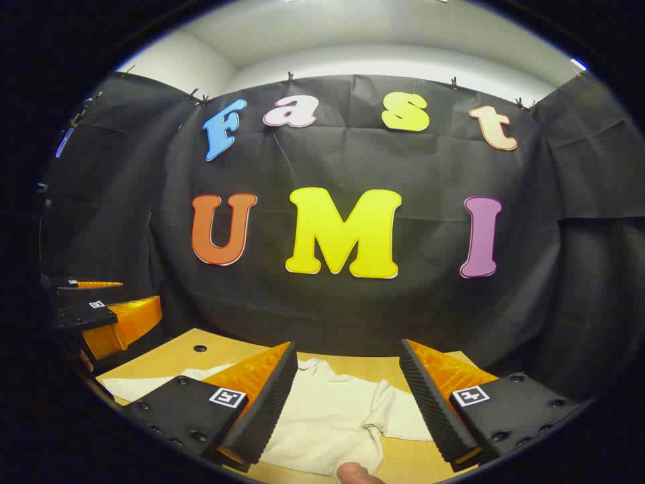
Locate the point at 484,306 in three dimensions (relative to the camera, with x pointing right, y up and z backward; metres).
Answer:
(0.574, -0.264, -0.582)

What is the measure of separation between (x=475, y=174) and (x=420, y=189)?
25.3 cm

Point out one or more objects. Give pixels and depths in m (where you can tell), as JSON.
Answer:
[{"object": "garment", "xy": [334, 417]}, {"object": "black cloth wall", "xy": [349, 316], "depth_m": 0.675}, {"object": "table", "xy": [174, 357]}]

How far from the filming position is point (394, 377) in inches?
20.40

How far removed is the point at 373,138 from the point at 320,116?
26.0 centimetres

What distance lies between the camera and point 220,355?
1.989 ft

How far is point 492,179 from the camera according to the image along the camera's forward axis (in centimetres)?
60.6

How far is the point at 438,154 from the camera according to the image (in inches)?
26.49

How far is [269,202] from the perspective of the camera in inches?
30.01

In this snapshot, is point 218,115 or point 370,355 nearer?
point 370,355

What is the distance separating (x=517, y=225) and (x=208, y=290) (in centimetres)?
125.7

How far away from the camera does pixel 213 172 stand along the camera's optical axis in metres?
0.817

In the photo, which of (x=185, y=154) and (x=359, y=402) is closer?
(x=359, y=402)

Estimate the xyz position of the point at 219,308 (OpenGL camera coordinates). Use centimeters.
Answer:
(-42.5, -29.5, -76.5)

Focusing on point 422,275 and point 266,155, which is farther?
point 266,155

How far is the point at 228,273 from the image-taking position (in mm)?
765

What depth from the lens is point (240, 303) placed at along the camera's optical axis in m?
0.748

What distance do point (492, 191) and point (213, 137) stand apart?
1248mm
